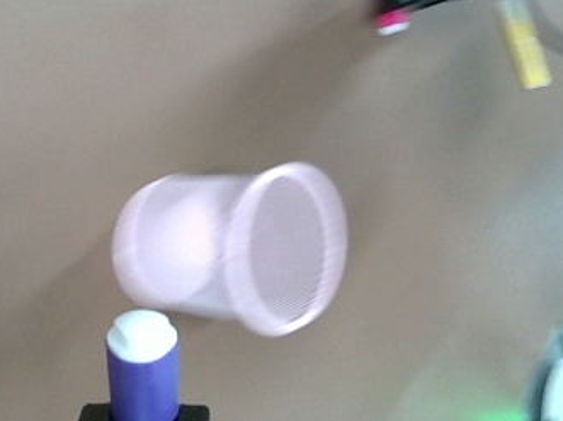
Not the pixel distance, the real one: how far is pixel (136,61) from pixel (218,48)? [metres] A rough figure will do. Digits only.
0.07
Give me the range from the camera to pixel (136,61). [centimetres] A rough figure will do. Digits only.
39
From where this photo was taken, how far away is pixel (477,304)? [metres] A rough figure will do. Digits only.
0.75
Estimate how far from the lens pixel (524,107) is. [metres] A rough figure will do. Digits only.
0.86
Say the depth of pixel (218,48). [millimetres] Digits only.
444
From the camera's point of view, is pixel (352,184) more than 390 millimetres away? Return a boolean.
true
